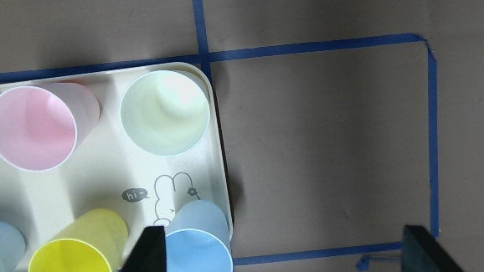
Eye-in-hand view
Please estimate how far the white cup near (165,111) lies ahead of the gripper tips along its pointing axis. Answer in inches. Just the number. 10.2
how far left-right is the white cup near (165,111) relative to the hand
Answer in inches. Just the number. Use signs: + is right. -4.5
